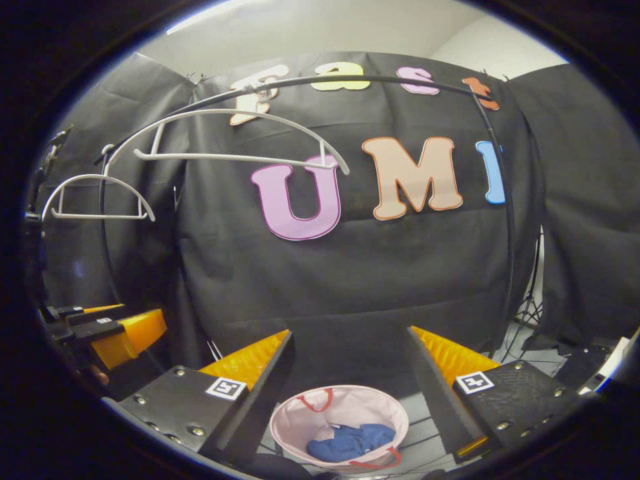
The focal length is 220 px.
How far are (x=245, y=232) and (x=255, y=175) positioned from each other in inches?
8.56

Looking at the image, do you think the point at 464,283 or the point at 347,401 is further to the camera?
the point at 464,283

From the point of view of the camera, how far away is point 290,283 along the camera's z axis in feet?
2.17

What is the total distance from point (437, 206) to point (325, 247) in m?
0.39

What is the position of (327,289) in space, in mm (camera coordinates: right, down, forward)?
(20, 174, 646)

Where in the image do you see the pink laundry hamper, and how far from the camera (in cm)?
(345, 407), 46.7 cm

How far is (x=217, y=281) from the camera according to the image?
2.212ft

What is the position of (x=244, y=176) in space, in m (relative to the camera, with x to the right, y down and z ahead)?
(-0.261, -0.243, 0.666)

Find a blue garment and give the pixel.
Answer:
(350, 442)

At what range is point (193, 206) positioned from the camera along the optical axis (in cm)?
66.5

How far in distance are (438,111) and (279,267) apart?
35.06 inches

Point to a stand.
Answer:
(527,307)

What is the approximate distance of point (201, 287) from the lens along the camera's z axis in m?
0.66

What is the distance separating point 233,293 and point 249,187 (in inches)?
16.02

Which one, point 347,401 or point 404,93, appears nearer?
point 347,401

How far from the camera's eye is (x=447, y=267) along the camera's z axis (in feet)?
2.02

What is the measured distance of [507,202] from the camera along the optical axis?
0.29 metres

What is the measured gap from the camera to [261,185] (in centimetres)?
66.6

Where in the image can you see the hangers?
(98,197)

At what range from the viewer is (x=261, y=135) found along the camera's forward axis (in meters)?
0.65
